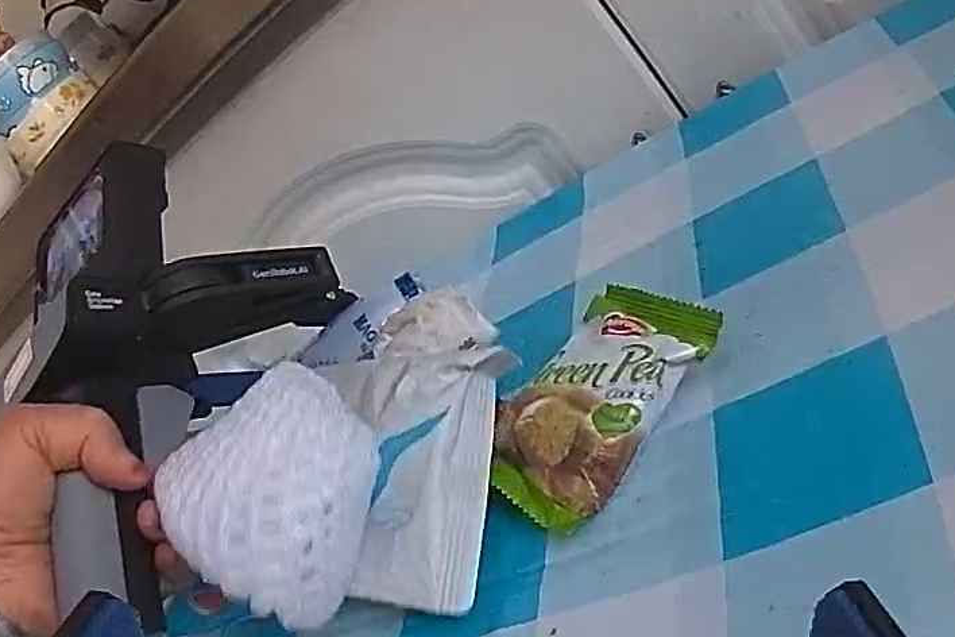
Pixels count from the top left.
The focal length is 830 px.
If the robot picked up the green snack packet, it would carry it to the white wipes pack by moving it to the left in the frame.
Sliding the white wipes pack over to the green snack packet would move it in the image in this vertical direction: up.
